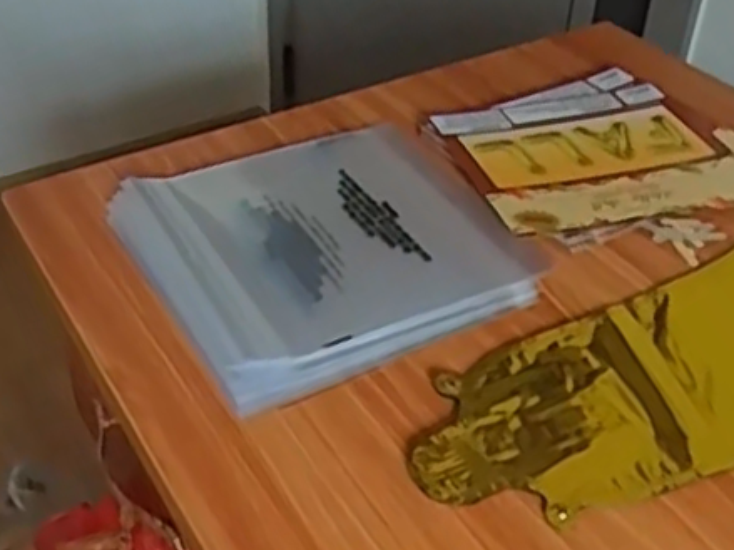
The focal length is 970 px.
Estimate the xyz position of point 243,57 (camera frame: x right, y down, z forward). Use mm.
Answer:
(-255, -447, 1985)

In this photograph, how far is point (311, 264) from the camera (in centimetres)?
58.8

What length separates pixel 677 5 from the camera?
40.22 inches

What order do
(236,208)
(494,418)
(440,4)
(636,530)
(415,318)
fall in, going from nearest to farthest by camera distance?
(636,530)
(494,418)
(415,318)
(236,208)
(440,4)

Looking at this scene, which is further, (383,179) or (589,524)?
(383,179)

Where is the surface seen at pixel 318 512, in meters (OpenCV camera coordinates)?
(-0.023, 0.109, 0.450)

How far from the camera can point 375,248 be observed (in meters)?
0.607

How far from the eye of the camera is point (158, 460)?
0.480 m

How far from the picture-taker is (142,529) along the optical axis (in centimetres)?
58.0

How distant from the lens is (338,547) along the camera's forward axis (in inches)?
17.24

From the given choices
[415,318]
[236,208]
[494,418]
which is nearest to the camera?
[494,418]

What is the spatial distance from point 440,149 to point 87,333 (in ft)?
0.940

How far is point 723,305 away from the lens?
22.86 inches

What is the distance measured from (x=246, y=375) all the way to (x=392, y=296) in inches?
4.12

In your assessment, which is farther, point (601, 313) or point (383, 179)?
point (383, 179)

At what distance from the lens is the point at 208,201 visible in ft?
2.081

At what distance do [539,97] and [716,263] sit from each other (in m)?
0.209

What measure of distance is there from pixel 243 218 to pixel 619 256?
23.8 centimetres

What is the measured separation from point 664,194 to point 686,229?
0.116ft

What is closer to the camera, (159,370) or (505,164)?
(159,370)

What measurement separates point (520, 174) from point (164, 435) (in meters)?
0.309

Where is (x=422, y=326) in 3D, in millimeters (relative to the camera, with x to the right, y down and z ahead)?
(31, 29, 550)

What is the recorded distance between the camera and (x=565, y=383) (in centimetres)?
52.8
